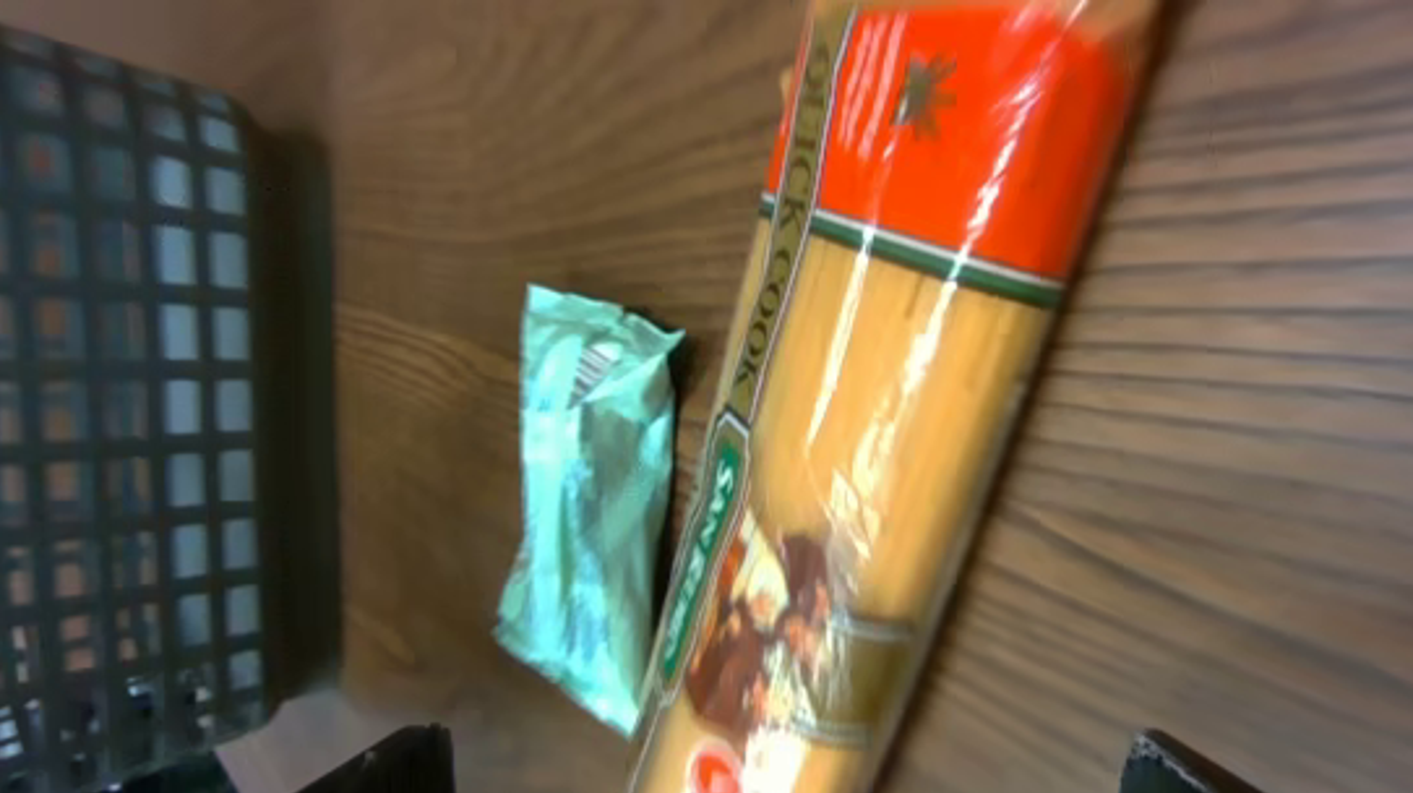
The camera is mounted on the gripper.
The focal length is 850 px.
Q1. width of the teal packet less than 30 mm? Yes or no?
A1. no

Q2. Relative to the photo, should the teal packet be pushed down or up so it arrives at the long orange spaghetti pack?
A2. up

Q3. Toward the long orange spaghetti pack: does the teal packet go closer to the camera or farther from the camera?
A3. closer

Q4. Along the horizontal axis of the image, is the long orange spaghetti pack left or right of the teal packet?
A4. right

